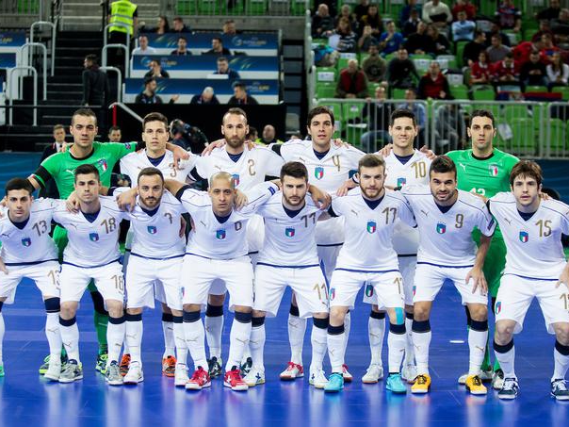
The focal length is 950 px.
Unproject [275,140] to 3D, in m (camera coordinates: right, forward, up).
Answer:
(-0.16, 17.03, 1.29)

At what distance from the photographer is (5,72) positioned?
66.4ft

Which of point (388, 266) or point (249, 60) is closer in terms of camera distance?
point (388, 266)

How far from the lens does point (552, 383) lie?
7.87 metres

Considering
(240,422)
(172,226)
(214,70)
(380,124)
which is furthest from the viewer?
(214,70)

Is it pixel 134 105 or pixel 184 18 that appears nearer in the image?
pixel 134 105

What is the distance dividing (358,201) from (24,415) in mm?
3178

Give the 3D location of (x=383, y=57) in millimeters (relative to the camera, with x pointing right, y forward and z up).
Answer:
(2101, 20205, 3286)

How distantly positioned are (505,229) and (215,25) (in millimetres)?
16245

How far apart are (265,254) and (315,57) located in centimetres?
1246

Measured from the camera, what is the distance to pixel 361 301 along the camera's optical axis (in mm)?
12469

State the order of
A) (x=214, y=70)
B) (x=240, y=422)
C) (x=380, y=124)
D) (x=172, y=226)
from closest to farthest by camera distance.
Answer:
(x=240, y=422), (x=172, y=226), (x=380, y=124), (x=214, y=70)

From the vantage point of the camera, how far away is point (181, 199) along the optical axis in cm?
820

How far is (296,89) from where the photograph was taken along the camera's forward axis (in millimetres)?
21565

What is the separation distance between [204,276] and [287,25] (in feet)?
51.0

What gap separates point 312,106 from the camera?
18.5m

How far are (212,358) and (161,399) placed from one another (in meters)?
0.94

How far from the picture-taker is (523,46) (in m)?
20.0

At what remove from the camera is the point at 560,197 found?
57.9ft

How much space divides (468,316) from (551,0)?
1599cm

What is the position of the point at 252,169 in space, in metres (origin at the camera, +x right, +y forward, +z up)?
(-0.29, 8.69, 0.40)

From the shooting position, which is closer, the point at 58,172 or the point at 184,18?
the point at 58,172

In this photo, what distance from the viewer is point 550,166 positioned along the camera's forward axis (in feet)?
56.8
